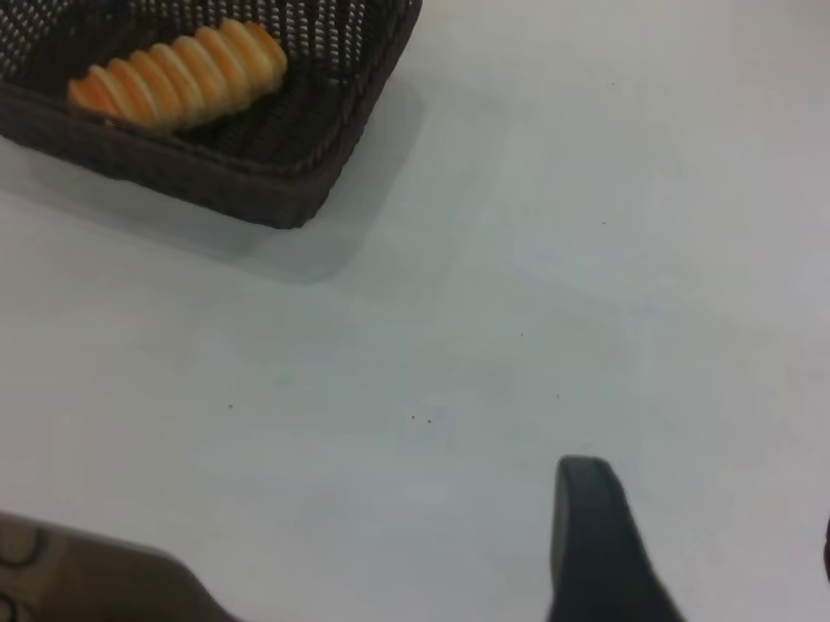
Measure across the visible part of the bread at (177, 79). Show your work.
Actual span: about 5.5 cm
Endpoints: (165, 44), (193, 125)
Apparent span = sqrt((193 - 165)^2 + (125 - 44)^2) = 86 px
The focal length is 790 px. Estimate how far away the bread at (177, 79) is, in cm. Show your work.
Depth = focal length * actual span / apparent span = 790 * 5.5 / 86 = 50.5 cm
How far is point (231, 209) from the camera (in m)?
0.518
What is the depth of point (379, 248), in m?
0.525
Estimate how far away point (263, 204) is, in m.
0.488
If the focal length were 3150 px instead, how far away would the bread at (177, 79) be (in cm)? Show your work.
Depth = focal length * actual span / apparent span = 3150 * 5.5 / 86 = 201.5 cm
